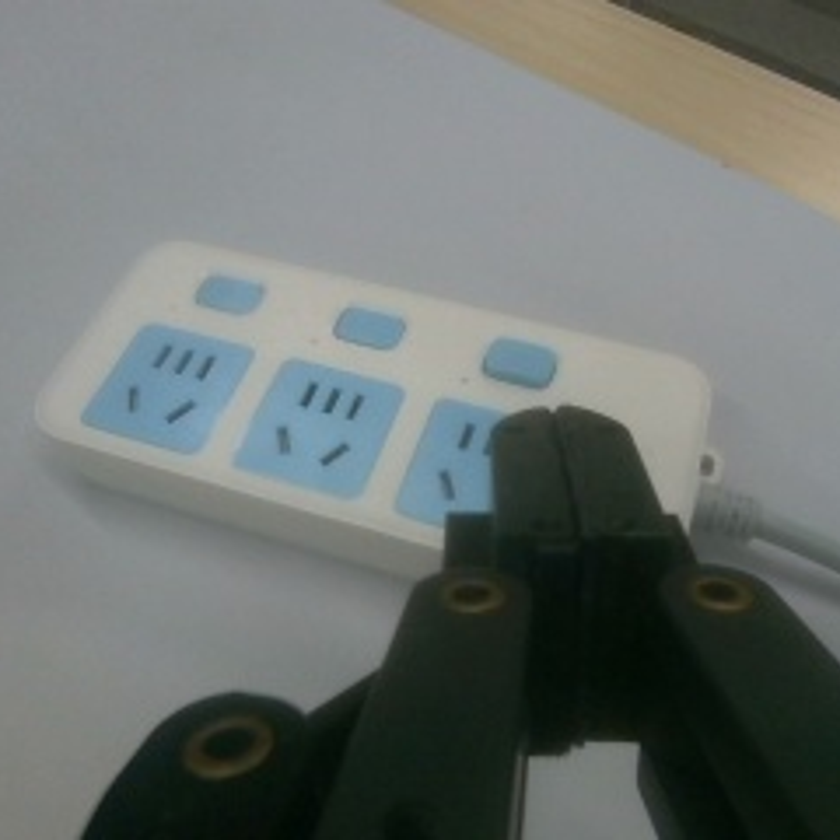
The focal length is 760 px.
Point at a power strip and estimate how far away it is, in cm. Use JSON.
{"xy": [278, 393], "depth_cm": 19.6}
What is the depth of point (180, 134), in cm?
29.3
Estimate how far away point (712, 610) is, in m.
0.071
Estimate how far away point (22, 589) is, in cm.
19.8
